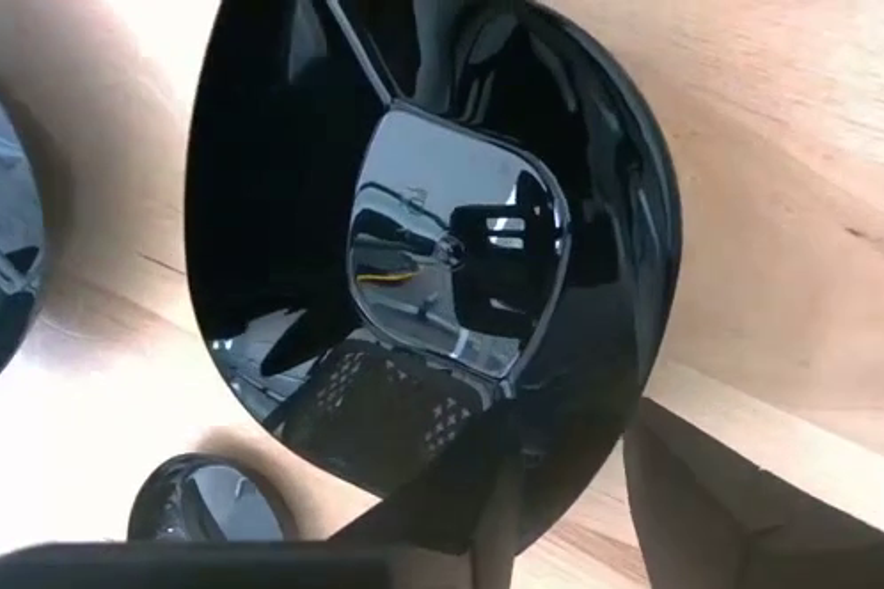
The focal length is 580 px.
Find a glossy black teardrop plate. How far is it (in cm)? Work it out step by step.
Pixel: (432, 197)
Edges: (189, 271), (677, 271)
Span in the image = 677 - 189 = 488 px
Physical span: about 8.8 cm
Depth = focal length * physical span / span in the image = 580 * 8.8 / 488 = 10.5 cm
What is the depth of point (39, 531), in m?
0.187
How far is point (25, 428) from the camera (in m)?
0.172
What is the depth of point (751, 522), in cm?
6.2
